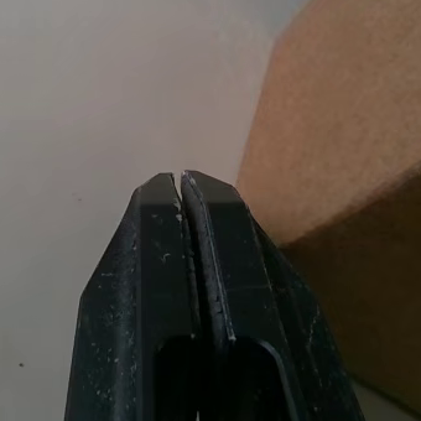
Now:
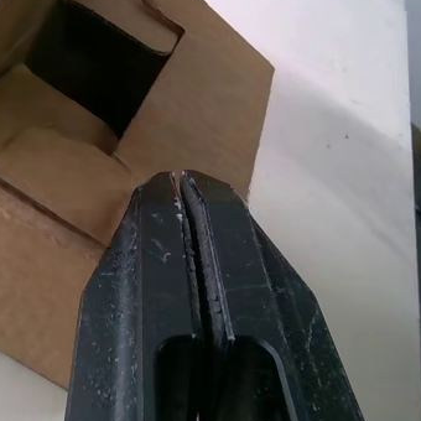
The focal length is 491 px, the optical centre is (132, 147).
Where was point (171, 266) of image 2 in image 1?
on the gripper
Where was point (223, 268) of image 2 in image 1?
on the gripper
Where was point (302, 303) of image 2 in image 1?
on the gripper
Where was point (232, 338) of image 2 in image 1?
on the gripper
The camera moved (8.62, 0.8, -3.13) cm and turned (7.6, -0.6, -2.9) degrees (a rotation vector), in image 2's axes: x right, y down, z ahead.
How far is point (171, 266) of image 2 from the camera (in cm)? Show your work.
Same point in image 1: it moves with the camera, so can't triangulate
Estimated depth ≈ 6.5 cm
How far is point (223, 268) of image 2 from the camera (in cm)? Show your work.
Same point in image 1: it moves with the camera, so can't triangulate
Estimated depth ≈ 6.4 cm
